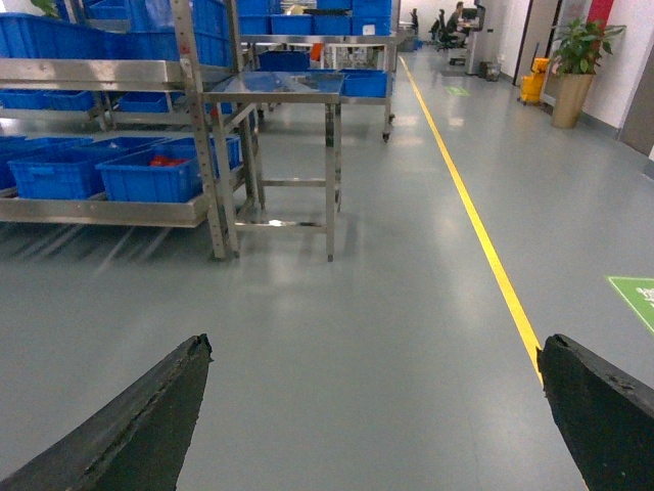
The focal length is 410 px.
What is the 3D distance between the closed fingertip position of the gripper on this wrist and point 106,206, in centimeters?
190.5

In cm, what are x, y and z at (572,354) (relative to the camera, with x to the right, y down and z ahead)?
(5.2, 2.2, 8.8)

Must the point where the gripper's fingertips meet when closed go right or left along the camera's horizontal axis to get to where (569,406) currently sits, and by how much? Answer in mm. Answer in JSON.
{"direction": "right", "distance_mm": 42}

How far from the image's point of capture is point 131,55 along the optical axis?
6.574 ft

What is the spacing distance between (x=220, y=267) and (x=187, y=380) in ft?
6.366

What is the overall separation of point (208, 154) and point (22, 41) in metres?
0.730

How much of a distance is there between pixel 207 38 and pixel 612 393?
218.8cm

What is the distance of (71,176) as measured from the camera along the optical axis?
1.745m

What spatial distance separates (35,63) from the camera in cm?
144.5

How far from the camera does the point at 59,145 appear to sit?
7.518ft

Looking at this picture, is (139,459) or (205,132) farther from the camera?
(205,132)

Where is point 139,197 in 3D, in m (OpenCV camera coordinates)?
(-0.817, -0.243, 1.731)

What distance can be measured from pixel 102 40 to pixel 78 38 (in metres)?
0.175

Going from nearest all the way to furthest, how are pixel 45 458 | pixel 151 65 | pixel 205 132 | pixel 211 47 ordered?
pixel 45 458
pixel 151 65
pixel 205 132
pixel 211 47

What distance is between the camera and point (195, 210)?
5.677 ft

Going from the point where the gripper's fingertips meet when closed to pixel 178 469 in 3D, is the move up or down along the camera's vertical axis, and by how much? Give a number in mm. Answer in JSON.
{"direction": "down", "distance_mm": 22}

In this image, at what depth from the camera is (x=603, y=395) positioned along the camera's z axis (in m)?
0.080

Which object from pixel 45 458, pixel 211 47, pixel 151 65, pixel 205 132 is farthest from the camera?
pixel 211 47

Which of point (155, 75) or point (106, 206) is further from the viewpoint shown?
point (106, 206)

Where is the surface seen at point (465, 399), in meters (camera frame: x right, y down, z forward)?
(0.417, 0.454, 1.285)

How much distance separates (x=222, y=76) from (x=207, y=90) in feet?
0.854

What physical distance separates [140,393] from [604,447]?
0.089m

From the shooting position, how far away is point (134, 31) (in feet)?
5.947

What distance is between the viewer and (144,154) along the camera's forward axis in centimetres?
202.2

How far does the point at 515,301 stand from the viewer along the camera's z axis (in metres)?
1.720

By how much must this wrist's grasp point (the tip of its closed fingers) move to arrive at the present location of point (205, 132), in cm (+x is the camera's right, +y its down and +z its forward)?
(-52.6, -52.4, 156.8)

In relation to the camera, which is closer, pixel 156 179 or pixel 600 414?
pixel 600 414
